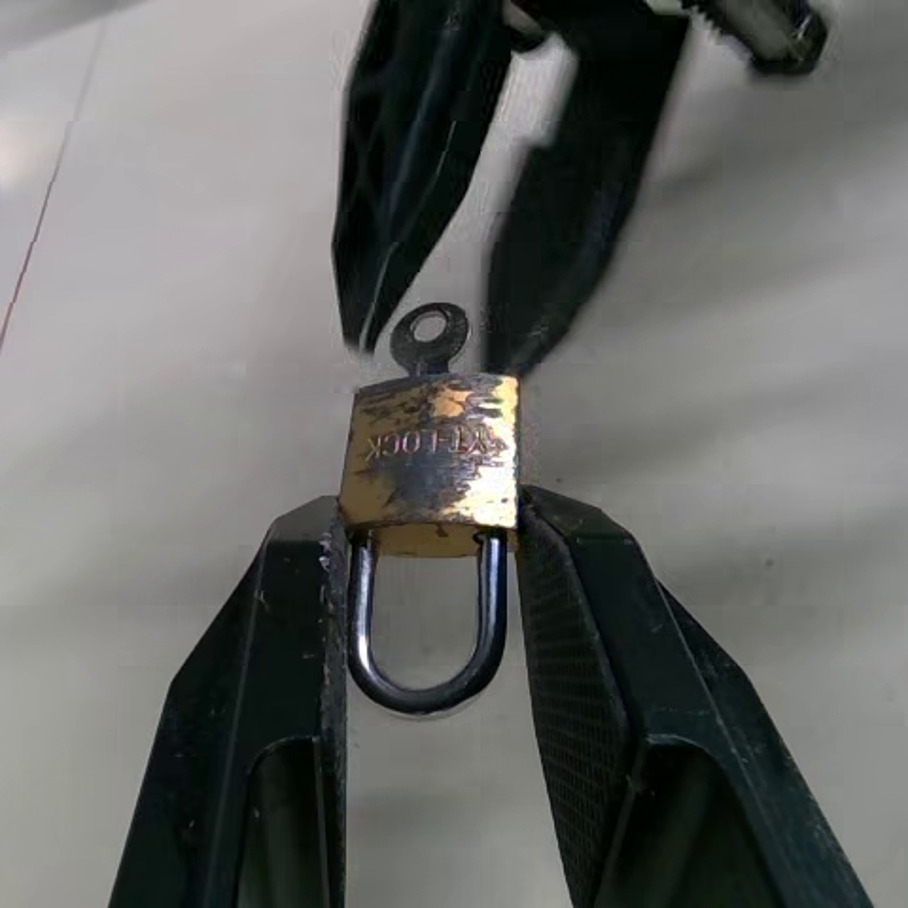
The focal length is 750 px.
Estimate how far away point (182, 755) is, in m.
0.06
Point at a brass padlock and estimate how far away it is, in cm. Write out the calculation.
Location: (428, 490)
Edge pixels: (341, 509), (515, 509)
Size in pixels = 515 - 341 = 174 px
True size ≈ 2.2 cm
Depth = focal length * true size / size in pixels = 750 * 2.2 / 174 = 9.5 cm
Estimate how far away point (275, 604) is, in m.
0.07
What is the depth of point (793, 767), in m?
0.06
